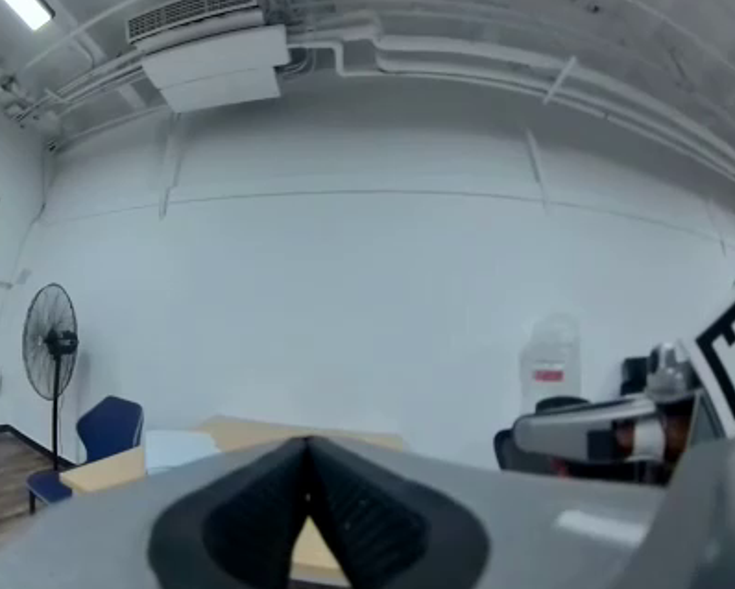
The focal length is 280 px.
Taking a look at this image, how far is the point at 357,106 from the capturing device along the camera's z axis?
73.71 inches

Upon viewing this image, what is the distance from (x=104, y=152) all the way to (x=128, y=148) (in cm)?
34.7

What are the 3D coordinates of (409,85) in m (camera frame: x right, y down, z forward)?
(0.397, -1.605, 1.940)

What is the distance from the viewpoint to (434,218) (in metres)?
1.672

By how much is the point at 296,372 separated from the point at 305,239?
0.767 m

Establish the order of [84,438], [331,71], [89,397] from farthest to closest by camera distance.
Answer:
[331,71], [89,397], [84,438]

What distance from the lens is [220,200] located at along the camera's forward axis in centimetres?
162.8

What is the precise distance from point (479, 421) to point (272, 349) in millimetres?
1182

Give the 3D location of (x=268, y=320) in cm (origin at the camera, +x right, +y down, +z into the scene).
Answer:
(-54.1, 14.5, 146.9)

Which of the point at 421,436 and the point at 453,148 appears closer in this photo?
the point at 421,436

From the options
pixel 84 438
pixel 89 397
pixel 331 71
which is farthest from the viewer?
pixel 331 71

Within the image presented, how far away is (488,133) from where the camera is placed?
186.0 centimetres

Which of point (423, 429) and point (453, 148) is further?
point (453, 148)

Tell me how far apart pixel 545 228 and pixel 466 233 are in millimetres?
576

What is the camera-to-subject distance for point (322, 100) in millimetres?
1879

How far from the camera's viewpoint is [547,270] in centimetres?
166.3

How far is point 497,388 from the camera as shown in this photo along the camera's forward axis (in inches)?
58.19

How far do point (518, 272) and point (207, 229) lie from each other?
1930mm

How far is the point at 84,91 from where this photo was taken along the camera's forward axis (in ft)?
4.015

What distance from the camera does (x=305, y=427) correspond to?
1.338 meters

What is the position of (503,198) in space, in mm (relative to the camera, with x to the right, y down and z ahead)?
(879, -600, 1738)

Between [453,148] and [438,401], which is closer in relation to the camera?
[438,401]

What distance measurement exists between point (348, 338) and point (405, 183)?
1.011 metres
